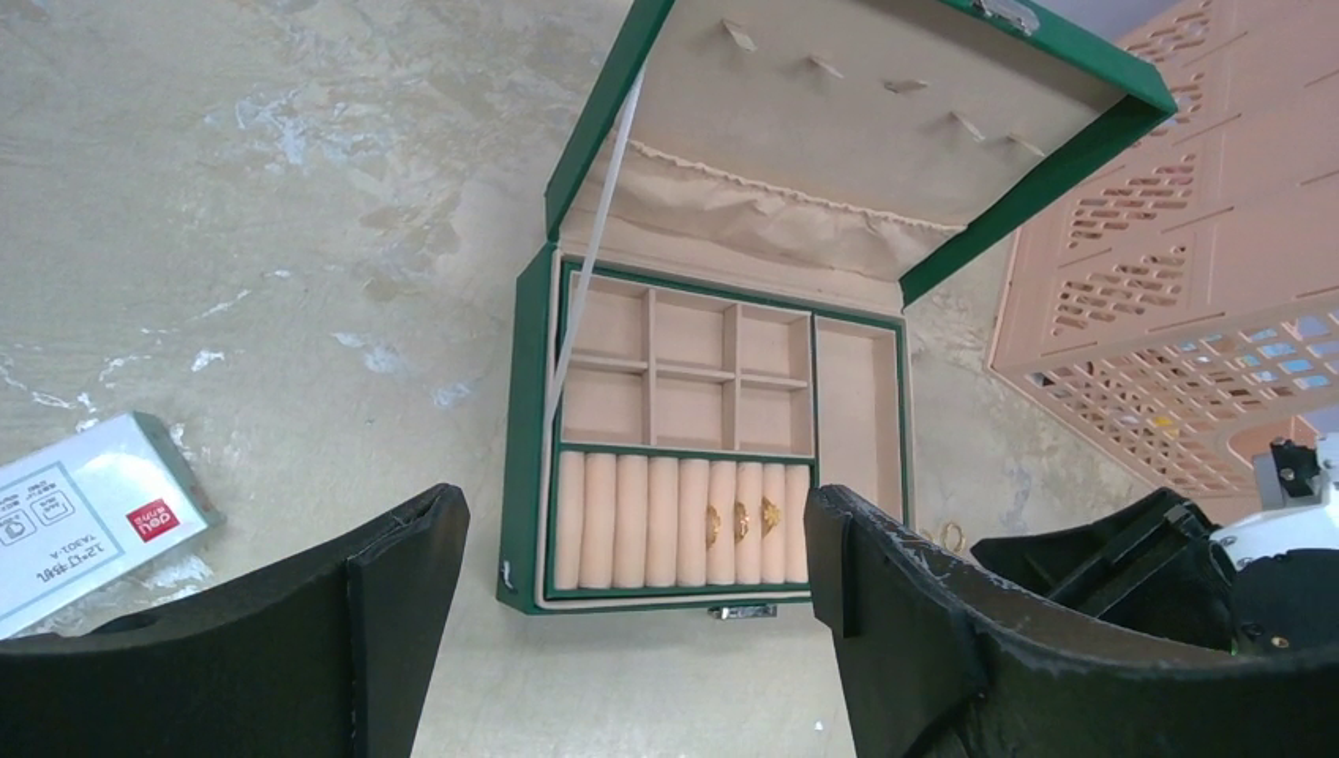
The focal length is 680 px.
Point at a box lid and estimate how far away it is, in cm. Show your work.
Pixel: (918, 111)
Endpoints: (564, 151), (1118, 151)
Size in pixels = 1118 - 564 = 554 px
True size ≈ 25.5 cm
Depth = focal length * true size / size in pixels = 680 * 25.5 / 554 = 31.3 cm
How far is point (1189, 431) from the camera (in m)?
0.51
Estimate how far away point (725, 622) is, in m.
0.39
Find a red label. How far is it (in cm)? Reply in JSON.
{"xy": [150, 517], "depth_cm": 25.4}
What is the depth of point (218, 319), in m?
0.30
